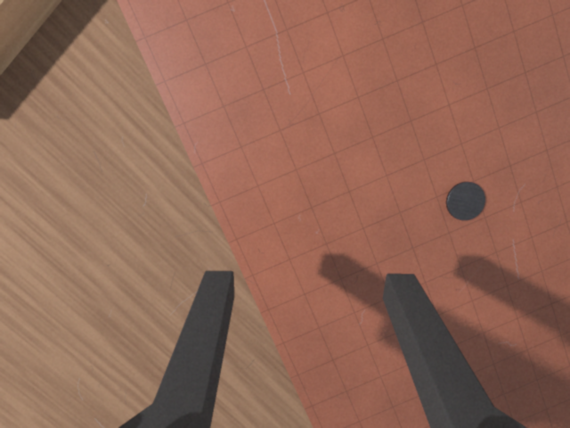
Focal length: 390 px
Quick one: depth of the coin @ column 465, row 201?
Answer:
0.190 meters
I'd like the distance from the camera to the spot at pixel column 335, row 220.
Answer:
0.189 meters
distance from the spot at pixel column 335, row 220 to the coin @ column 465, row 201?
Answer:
0.064 meters
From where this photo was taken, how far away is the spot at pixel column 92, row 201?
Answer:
0.179 meters
